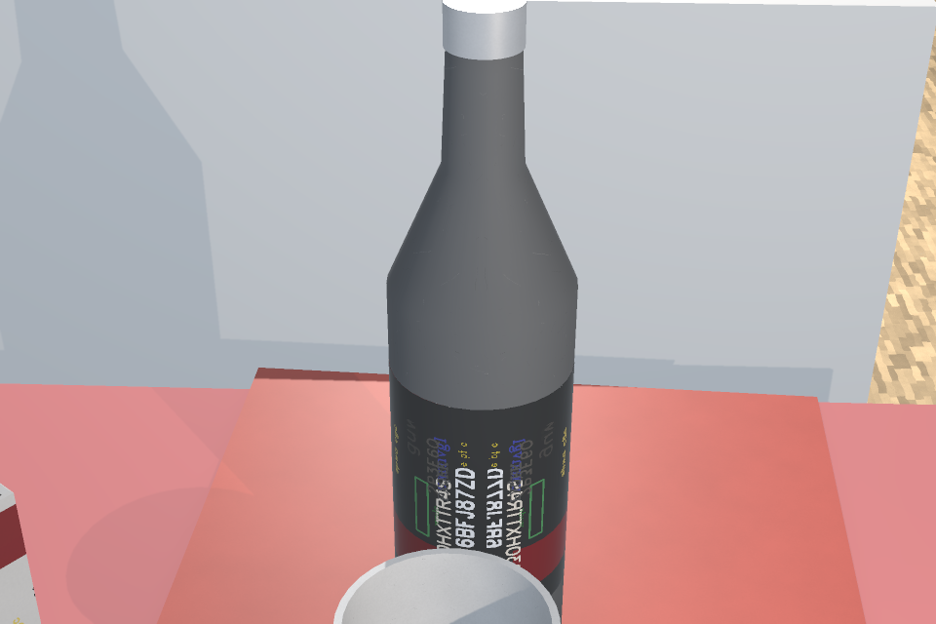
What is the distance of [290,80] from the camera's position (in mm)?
977

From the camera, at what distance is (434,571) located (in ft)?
1.765

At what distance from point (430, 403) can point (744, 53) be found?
50.2 centimetres

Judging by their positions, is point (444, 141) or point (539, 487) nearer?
point (444, 141)

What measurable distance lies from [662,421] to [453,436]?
269 mm

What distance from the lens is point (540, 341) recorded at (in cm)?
53.4

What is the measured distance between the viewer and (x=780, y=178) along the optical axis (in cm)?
100.2

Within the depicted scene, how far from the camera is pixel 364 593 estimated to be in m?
0.522

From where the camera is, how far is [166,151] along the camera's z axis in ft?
3.311

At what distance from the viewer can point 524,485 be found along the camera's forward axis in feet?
1.858

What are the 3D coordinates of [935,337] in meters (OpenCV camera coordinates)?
(0.701, 0.039, 2.100)

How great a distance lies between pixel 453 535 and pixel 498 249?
0.130 metres

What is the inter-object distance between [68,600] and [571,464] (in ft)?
0.880

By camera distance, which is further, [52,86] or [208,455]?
[52,86]

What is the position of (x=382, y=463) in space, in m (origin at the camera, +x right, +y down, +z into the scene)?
(-0.046, 0.082, 0.759)

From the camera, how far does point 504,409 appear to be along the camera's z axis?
0.543 meters

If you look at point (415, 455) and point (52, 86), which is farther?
point (52, 86)
